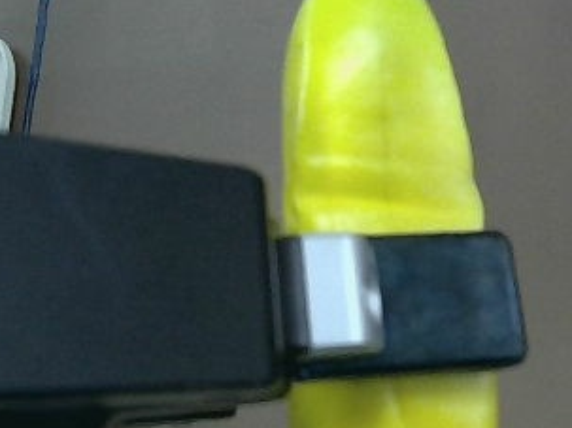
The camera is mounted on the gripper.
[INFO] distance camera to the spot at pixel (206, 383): 108 mm
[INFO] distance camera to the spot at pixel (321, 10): 152 mm
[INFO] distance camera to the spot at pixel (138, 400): 107 mm
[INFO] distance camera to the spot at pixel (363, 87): 142 mm
